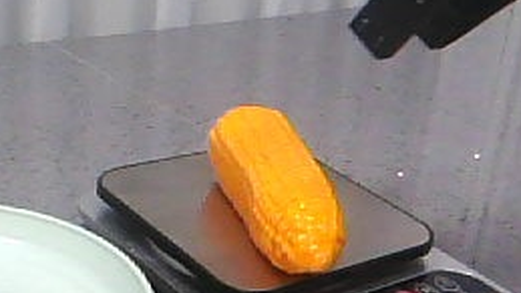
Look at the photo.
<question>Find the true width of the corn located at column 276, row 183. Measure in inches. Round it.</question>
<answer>2</answer>
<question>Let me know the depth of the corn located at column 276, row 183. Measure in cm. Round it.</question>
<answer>46</answer>
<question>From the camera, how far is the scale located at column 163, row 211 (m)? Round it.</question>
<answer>0.49</answer>
